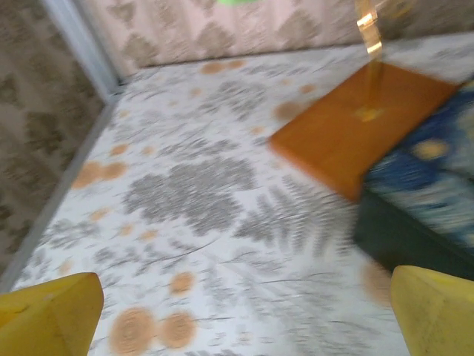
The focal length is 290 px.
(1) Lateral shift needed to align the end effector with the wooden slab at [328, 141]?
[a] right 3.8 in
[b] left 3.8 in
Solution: a
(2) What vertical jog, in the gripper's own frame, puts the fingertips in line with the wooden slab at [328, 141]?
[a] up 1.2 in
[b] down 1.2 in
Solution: b
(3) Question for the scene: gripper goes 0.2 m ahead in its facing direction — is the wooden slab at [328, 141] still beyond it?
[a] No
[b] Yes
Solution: b
